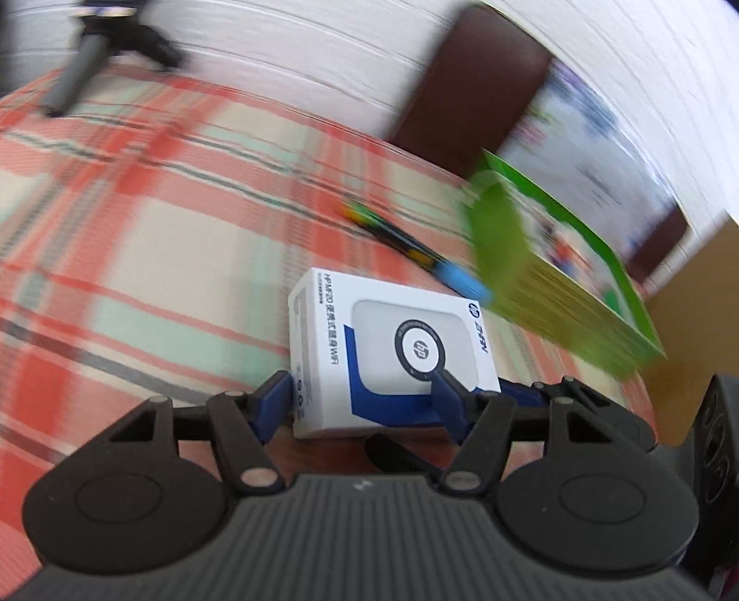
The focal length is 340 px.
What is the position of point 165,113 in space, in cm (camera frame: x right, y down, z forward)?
(-18.6, -17.6, 25.5)

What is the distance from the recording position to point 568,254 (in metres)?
0.31

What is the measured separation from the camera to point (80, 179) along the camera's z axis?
173 millimetres

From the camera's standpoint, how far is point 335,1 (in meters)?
0.31

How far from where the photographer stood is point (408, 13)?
0.33 m

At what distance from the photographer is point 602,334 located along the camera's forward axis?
28.5cm

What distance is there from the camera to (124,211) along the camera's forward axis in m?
0.17

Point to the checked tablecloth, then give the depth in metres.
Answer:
(139, 230), 0.174 metres

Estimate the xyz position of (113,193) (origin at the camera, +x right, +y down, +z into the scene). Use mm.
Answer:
(-163, -69, 177)

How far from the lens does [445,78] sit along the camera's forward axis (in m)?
0.38

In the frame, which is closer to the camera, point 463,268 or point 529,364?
point 529,364

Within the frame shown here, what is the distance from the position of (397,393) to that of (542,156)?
0.50 metres

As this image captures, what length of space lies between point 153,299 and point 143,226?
0.06 meters

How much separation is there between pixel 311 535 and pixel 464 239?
1.101ft

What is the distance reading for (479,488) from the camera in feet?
0.18

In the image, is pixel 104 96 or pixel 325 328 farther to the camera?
pixel 104 96

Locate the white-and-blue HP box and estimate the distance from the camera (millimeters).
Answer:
(393,352), 148 millimeters

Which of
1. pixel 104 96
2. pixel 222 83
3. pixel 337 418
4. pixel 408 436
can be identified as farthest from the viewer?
pixel 222 83

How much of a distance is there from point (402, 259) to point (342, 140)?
19.7 centimetres
